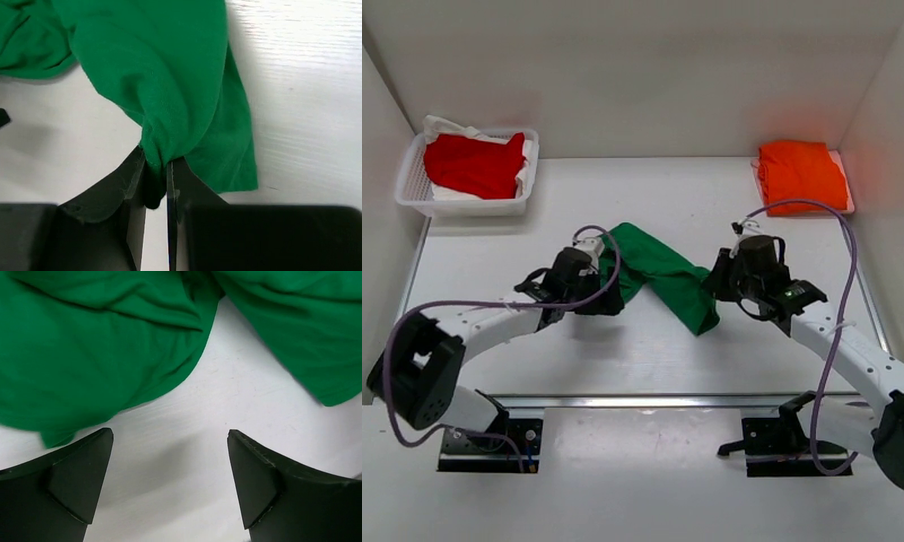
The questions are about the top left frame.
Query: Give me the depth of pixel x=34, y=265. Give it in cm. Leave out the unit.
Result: 3.4
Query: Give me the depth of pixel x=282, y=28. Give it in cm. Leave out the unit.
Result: 23.5
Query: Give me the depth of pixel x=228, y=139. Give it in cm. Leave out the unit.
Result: 19.4
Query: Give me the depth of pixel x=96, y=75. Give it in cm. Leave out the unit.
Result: 18.2
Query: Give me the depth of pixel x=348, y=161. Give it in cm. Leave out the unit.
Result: 23.0
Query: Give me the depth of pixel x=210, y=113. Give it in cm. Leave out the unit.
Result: 17.2
